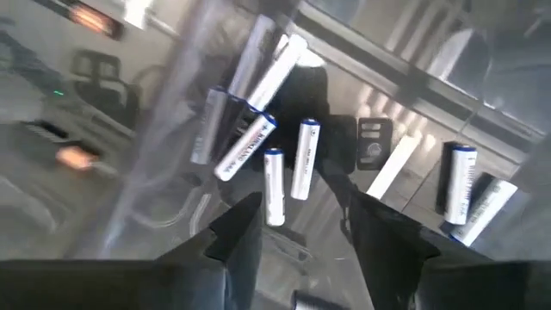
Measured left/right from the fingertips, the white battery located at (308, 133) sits 5 millimeters right.
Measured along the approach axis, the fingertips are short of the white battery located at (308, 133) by 52 millimeters.
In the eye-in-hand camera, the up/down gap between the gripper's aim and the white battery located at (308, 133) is 13 millimeters up.
